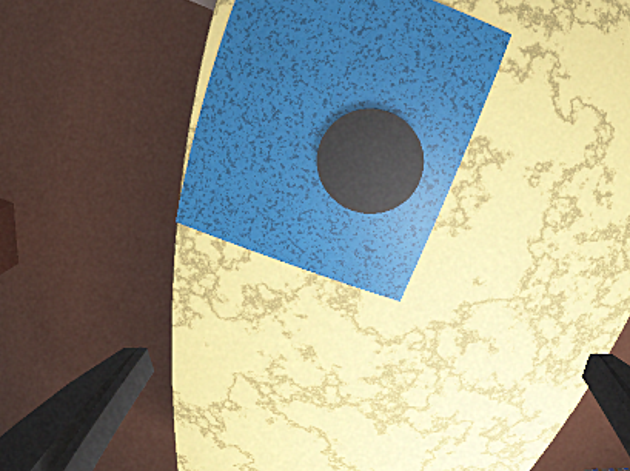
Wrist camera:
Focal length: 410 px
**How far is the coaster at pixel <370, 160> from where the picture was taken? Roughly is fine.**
345 millimetres

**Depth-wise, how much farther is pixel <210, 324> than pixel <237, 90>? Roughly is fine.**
93 millimetres

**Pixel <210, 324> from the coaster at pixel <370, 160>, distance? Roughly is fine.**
248 millimetres

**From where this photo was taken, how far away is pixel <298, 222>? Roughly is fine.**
379 millimetres

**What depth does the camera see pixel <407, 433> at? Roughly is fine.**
456 millimetres

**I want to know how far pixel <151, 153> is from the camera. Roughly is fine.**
1317 millimetres

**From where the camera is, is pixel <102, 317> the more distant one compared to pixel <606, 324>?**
yep

